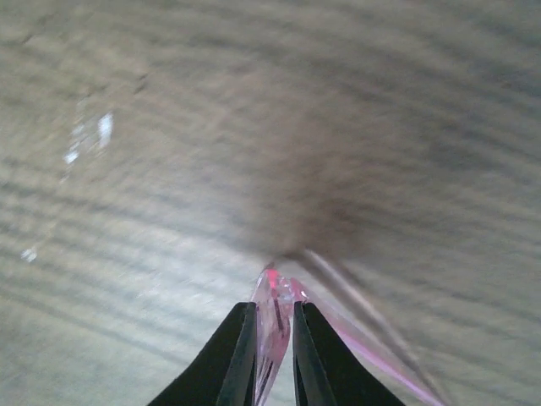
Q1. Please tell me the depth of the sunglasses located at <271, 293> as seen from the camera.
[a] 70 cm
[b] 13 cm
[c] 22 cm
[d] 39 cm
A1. b

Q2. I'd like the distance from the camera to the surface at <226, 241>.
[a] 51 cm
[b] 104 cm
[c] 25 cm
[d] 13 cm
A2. d

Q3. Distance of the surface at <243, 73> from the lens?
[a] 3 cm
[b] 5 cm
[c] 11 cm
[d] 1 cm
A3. c

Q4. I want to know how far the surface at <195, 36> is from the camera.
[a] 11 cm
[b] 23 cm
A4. a

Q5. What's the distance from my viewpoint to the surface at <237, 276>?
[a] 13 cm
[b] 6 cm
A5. a

